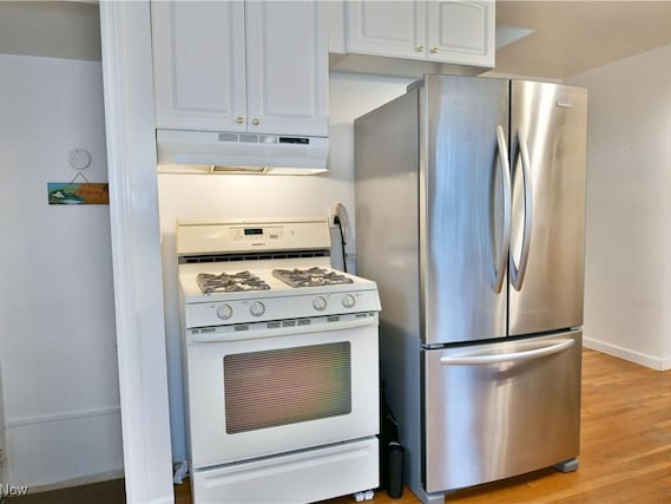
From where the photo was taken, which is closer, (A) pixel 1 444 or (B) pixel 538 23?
(A) pixel 1 444

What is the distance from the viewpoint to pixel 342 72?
2568 mm

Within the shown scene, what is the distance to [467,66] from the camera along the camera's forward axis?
8.18 feet

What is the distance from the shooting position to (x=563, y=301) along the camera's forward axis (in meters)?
2.20

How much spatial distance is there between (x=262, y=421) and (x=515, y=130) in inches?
63.6

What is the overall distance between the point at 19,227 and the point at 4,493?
135cm

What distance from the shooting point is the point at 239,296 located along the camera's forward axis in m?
1.85

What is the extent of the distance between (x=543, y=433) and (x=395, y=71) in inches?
77.3

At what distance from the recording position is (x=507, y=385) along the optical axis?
6.95ft

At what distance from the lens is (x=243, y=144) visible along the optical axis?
205 centimetres

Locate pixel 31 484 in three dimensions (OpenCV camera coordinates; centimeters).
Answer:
(-160, 122, 252)

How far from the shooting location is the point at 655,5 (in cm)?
274

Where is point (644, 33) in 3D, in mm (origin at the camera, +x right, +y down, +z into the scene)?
(2095, -1479, 3204)

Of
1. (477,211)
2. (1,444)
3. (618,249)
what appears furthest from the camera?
(618,249)

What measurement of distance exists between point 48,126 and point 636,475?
11.2 ft

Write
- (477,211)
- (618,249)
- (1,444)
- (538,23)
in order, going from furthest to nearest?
(618,249) > (538,23) > (1,444) > (477,211)

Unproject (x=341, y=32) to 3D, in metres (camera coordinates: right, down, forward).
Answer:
(0.03, -1.02, 2.22)

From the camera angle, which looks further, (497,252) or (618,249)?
(618,249)

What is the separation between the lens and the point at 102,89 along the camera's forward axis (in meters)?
2.55

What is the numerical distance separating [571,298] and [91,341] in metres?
2.49

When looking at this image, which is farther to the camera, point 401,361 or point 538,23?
point 538,23

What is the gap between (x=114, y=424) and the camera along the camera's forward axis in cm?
265

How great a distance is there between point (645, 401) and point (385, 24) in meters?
2.87
